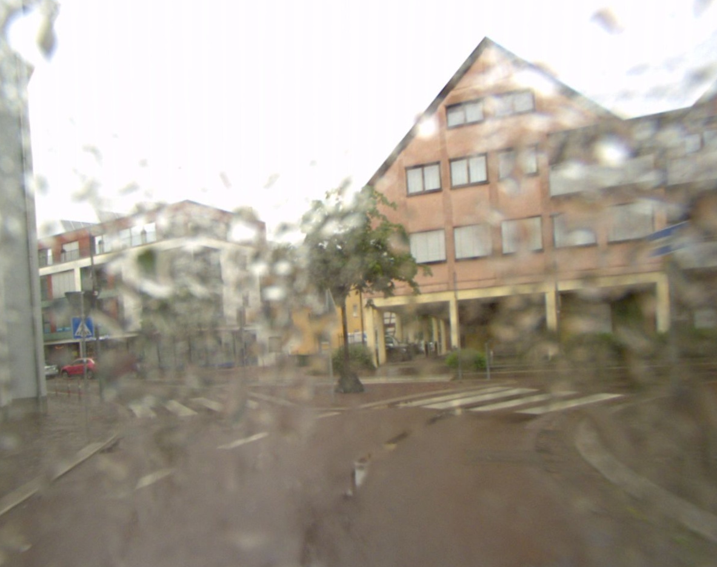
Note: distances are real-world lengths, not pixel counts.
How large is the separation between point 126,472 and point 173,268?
112 ft

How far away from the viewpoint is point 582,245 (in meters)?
26.2

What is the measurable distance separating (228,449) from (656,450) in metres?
6.19

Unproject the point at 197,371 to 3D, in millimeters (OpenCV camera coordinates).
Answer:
(-11192, 5925, 35868)

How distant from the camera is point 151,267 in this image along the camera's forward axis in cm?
4037

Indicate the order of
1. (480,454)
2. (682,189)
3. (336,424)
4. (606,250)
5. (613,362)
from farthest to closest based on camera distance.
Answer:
(682,189) → (606,250) → (613,362) → (336,424) → (480,454)

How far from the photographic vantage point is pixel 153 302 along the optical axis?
35.8 metres

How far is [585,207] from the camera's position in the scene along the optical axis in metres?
26.3

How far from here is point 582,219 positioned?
86.4 ft

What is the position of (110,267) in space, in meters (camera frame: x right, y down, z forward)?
(-20.24, -1.41, 42.08)

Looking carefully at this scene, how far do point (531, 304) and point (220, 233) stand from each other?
22.4m

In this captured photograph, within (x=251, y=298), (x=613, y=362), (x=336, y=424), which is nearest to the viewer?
(x=336, y=424)

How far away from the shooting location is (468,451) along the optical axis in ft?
26.9

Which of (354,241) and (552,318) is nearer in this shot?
(354,241)

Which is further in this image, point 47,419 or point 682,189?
point 682,189

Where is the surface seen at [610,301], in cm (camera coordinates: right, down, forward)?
(1105, 106, 2831)

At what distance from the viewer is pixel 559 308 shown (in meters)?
28.7

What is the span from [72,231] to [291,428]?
43.3 m

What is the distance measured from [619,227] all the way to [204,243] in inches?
1014

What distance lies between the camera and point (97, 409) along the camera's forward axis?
16420 mm

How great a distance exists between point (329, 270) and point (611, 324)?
1705cm

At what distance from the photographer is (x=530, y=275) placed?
86.9 ft

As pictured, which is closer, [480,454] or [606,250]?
[480,454]
